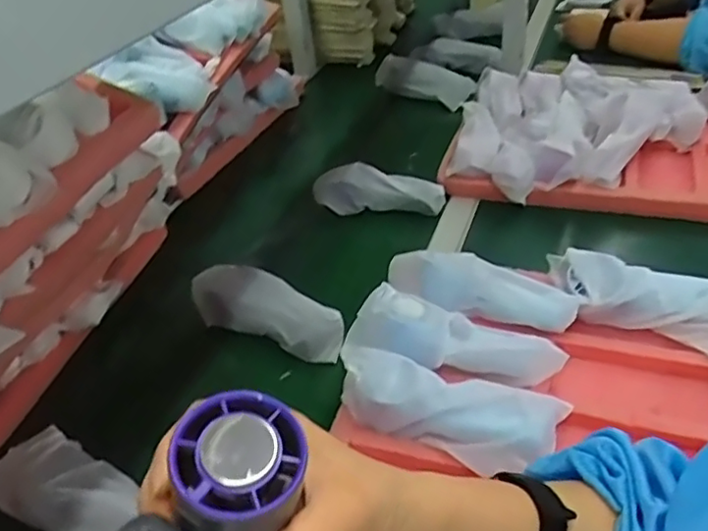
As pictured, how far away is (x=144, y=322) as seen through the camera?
79.3 cm

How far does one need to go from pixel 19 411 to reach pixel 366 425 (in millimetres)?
366

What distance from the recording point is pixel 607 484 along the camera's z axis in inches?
14.75

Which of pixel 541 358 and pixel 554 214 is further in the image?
pixel 554 214

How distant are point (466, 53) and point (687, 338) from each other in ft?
2.620

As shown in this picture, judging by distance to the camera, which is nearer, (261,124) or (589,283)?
(589,283)

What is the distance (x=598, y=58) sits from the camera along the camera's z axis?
1.234 meters

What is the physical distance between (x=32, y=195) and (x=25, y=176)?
0.72 inches

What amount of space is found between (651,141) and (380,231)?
410 millimetres

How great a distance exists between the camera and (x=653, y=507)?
1.120 ft

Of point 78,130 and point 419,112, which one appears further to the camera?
point 419,112

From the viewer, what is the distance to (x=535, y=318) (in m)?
0.586

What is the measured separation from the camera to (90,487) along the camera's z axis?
0.493m

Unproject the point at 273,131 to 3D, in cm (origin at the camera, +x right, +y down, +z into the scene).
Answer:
(-14.7, -24.6, 110.5)

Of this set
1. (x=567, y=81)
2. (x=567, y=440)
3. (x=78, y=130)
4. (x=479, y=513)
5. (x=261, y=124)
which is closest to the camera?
(x=479, y=513)

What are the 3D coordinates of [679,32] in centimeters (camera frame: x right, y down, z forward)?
(63.5, -45.5, 117.9)

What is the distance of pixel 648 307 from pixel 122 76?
75.7 centimetres

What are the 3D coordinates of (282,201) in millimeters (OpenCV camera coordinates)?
(-134, -119, 1128)

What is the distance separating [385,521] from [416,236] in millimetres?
627

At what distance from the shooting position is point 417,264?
0.637 metres

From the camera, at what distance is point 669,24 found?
1.181 metres

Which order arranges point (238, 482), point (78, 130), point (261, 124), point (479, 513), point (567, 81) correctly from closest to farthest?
point (238, 482) < point (479, 513) < point (78, 130) < point (567, 81) < point (261, 124)

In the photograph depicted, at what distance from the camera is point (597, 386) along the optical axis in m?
0.556
